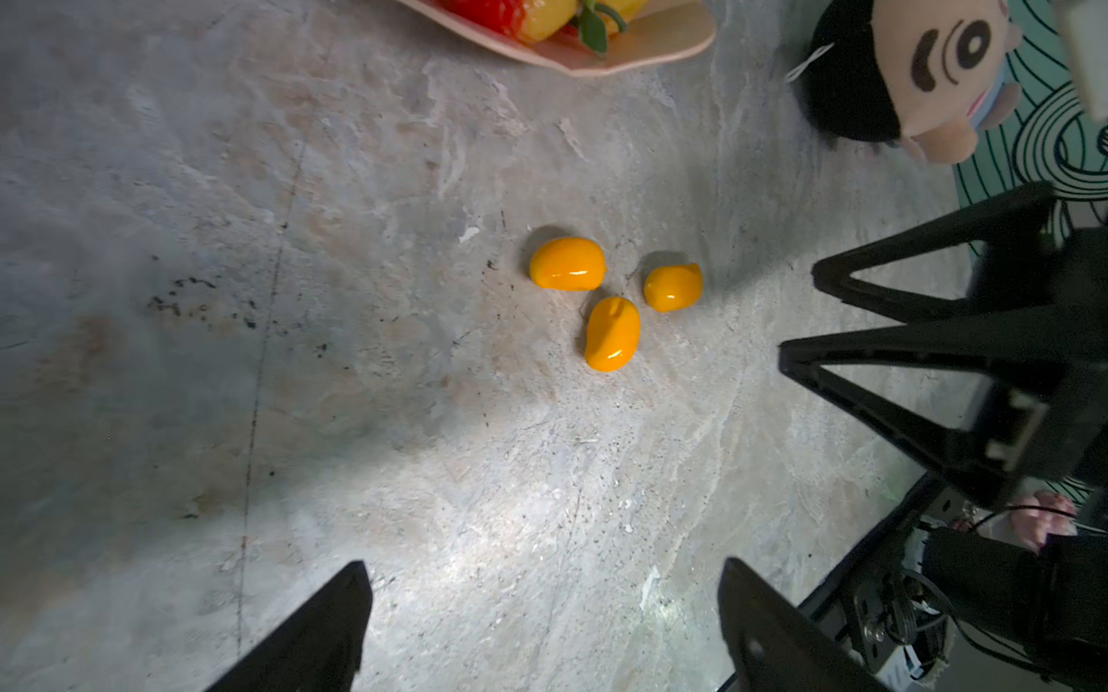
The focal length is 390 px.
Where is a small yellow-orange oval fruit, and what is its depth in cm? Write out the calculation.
Location: (567, 263)
Edge pixels: (530, 264), (605, 264)
Size in the image = 605 - 530 = 75 px
Physical size ≈ 3.7 cm
Depth = focal length * physical size / size in the image = 390 * 3.7 / 75 = 19.2 cm
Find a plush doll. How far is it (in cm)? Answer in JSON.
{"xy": [902, 70], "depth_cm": 24.2}
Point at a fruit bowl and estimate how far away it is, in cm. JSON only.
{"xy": [671, 32], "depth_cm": 16.2}
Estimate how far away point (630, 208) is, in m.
0.225
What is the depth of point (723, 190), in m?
0.258
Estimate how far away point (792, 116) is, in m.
0.291
